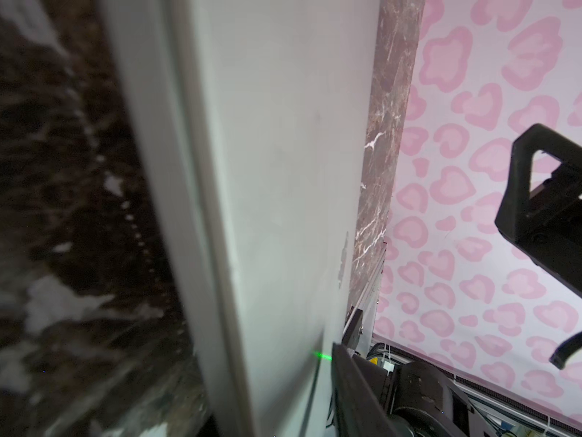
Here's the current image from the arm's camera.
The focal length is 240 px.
Estimate depth: the spot at pixel (114, 424). Measure in inches. Round it. Tell me briefly.
Answer:
Seen from the camera, the spot at pixel (114, 424) lies at a depth of 3 inches.
Estimate depth: the spot at pixel (385, 111). Measure in inches. Round it. Tell me briefly.
Answer:
Seen from the camera, the spot at pixel (385, 111) lies at a depth of 11 inches.
Estimate depth: the spot at pixel (432, 103). Measure in inches. Round it. Tell me briefly.
Answer:
Seen from the camera, the spot at pixel (432, 103) lies at a depth of 18 inches.
Estimate depth: the spot at pixel (505, 140). Measure in inches. Round it. Tell me briefly.
Answer:
Seen from the camera, the spot at pixel (505, 140) lies at a depth of 16 inches.
